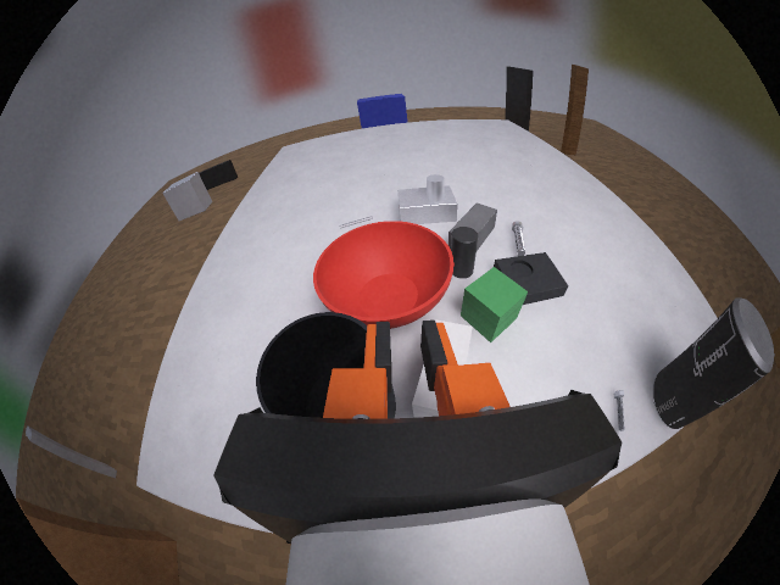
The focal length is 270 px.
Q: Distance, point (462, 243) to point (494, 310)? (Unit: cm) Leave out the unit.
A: 7.4
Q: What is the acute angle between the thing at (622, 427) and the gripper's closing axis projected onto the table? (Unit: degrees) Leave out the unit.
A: 74
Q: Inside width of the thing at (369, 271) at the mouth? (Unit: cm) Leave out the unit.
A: 11.8
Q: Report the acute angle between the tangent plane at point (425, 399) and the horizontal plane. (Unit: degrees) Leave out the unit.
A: 1
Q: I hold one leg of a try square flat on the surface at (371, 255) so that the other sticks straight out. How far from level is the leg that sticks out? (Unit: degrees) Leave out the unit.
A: 40
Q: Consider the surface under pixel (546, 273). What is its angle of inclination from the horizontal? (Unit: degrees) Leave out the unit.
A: 0
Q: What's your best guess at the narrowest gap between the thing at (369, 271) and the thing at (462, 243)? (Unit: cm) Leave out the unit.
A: 1.1
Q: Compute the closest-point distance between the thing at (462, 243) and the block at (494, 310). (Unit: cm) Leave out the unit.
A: 2.9
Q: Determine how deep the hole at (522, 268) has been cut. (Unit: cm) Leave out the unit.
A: 0.4
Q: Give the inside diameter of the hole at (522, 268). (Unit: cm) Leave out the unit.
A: 2.5
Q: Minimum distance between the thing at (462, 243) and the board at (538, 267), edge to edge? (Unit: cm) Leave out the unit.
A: 2.2
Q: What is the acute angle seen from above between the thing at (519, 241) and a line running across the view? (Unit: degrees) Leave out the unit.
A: 75
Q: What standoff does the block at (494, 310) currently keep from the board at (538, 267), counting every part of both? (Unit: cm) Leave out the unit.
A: 0.6
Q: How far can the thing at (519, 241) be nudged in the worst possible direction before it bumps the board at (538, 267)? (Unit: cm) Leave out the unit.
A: 1.0
